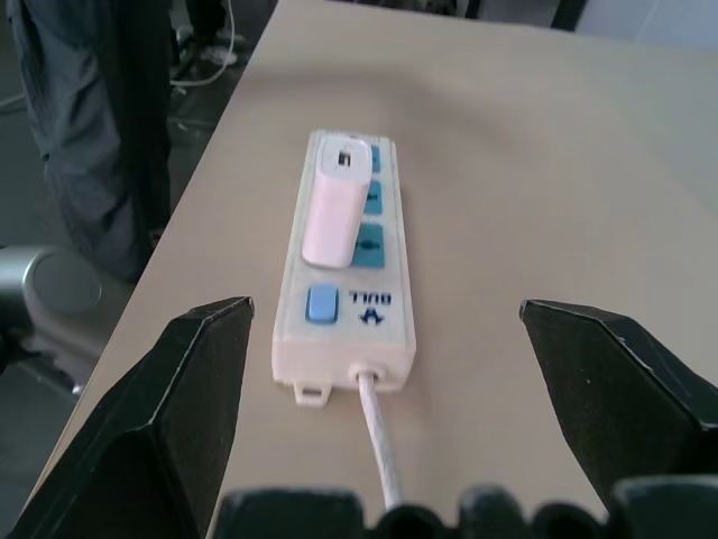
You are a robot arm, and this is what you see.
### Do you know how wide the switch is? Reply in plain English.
The switch: about 1.3 cm.

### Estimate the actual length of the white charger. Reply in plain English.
Estimated 5.8 cm.

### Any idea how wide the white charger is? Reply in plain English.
Approximately 2.1 cm.

